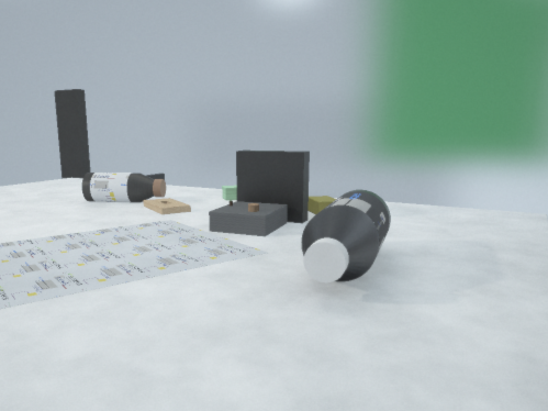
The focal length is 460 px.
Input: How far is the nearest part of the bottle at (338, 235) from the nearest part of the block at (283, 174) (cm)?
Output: 11 cm
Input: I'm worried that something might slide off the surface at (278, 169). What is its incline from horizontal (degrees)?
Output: 90°
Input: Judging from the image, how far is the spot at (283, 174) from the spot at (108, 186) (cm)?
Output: 31 cm
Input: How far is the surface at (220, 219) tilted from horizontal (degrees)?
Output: 90°
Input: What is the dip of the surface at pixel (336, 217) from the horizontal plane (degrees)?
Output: 28°
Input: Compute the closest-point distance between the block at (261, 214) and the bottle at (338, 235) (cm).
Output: 8 cm
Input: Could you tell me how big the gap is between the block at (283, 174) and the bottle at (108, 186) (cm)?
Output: 16 cm
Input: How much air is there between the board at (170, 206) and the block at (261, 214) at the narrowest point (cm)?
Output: 9 cm
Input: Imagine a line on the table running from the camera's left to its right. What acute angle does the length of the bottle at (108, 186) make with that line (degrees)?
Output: 6°
